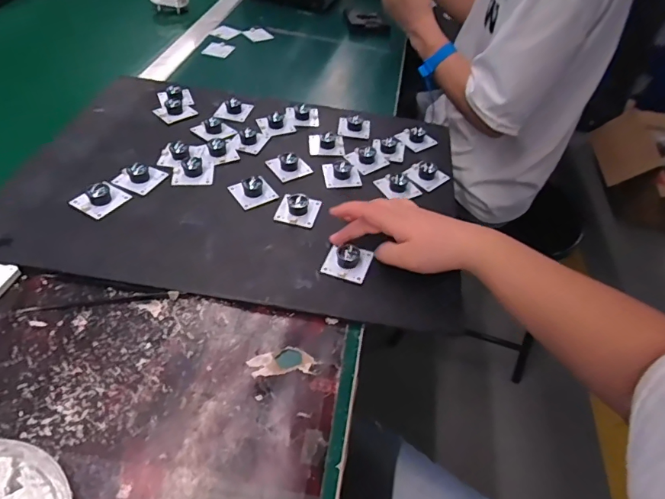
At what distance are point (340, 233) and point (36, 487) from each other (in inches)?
12.12

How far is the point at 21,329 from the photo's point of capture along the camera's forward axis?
1.235ft

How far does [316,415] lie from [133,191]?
31.3 centimetres

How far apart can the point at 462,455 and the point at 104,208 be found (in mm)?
920

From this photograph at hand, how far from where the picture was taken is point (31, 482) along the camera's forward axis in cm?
30.2

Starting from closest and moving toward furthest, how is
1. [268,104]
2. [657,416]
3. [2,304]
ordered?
1. [657,416]
2. [2,304]
3. [268,104]

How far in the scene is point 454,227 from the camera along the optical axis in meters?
0.41

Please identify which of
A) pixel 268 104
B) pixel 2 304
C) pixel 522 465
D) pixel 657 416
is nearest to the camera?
pixel 657 416

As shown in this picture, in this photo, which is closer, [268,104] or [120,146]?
[120,146]

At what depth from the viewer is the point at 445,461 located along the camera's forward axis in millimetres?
1017

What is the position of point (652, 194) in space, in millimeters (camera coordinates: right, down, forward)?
(1091, -188, 1486)

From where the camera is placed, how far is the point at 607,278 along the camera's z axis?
1596mm

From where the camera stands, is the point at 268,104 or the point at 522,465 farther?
the point at 522,465

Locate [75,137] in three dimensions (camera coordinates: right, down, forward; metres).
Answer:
(-0.304, -0.132, 0.536)

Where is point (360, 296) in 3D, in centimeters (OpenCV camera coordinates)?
(2.6, 4.4, 41.3)

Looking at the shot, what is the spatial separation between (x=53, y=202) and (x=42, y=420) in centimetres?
23.3

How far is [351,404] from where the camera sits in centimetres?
35.2

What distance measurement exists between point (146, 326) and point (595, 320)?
0.37 metres

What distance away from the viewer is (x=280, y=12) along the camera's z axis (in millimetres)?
917

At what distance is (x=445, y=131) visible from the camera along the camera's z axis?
2.032 feet

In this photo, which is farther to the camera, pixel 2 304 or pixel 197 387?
pixel 2 304

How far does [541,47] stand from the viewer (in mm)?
613

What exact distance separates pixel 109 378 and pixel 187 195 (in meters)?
0.21
